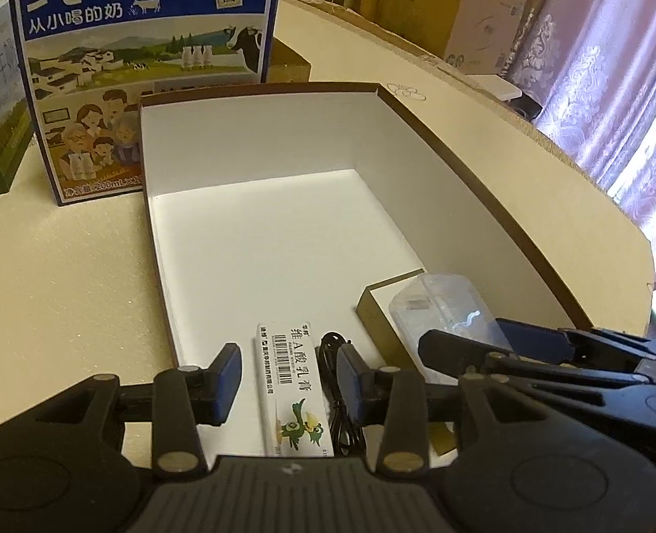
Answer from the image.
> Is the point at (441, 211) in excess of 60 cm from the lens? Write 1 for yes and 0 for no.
0
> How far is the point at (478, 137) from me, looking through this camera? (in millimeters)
Estimated at 613 mm.
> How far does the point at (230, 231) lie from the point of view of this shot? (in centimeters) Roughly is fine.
I'd estimate 36 cm.
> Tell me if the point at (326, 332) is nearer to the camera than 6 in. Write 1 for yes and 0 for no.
0
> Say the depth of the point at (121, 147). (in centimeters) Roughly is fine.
Estimated at 32 cm.
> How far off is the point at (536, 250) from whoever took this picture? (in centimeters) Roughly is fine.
The camera is 25 cm from the point at (536, 250).
